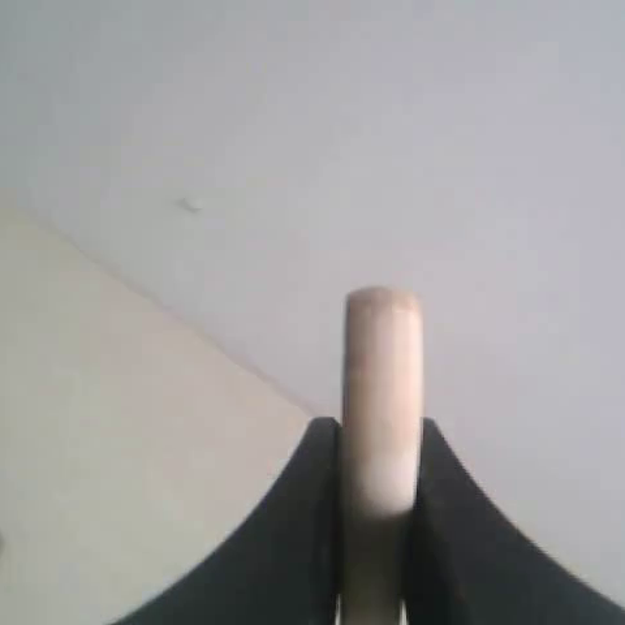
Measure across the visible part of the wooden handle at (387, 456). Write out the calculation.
Actual size ≈ 1.1 cm
Edges: (341, 455), (418, 458)
Size in pixels = √((418 - 341)² + (458 - 455)²) = 77 px
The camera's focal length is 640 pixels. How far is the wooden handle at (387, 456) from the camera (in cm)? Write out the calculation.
Depth = focal length · actual size / size in pixels = 640 · 1.1 / 77 = 9.1 cm
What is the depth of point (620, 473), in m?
0.505
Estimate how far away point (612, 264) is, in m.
0.450
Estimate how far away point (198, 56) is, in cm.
55.1
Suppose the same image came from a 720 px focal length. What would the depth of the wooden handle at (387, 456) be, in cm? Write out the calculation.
Depth = focal length · actual size / size in pixels = 720 · 1.1 / 77 = 10.3 cm
